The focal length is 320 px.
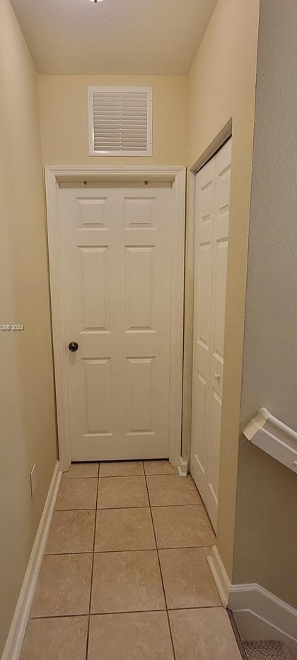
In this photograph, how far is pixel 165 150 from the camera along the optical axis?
189 centimetres

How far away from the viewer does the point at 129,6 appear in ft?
4.31

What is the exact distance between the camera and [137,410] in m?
2.24

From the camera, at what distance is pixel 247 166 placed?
42.6 inches

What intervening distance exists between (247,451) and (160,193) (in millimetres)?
1564

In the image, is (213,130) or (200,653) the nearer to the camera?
(200,653)

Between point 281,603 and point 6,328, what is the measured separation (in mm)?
1561

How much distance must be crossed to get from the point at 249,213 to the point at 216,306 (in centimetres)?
60

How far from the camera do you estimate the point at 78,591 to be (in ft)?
4.50

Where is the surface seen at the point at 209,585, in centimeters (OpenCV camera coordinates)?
(27, 112, 142)

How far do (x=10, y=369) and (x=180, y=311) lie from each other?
116 centimetres

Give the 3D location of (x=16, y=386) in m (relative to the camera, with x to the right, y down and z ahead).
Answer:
(-0.54, 0.23, 1.27)

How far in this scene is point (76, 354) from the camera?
6.96ft

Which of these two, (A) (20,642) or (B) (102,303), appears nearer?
(A) (20,642)

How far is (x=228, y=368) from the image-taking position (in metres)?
1.28

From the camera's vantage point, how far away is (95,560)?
4.99ft

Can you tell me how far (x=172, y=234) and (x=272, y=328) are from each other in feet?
3.58

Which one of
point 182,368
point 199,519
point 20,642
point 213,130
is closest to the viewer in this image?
point 20,642

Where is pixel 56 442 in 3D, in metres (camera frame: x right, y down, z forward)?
(-0.63, 0.76, 2.12)

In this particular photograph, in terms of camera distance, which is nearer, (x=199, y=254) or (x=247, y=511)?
(x=247, y=511)

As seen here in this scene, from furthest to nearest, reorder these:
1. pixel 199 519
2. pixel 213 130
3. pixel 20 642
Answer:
pixel 199 519 > pixel 213 130 > pixel 20 642

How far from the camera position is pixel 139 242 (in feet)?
6.64

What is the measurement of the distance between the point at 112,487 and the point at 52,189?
189cm
